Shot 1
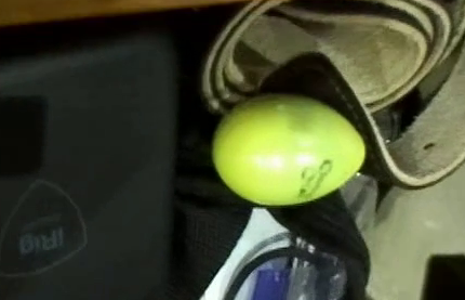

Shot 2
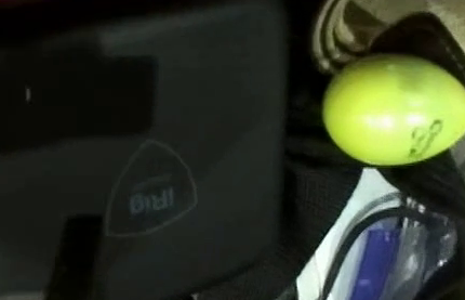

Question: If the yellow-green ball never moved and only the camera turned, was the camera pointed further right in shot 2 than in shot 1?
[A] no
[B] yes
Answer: [A]

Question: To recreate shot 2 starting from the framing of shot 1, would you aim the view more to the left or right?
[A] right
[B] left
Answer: [B]

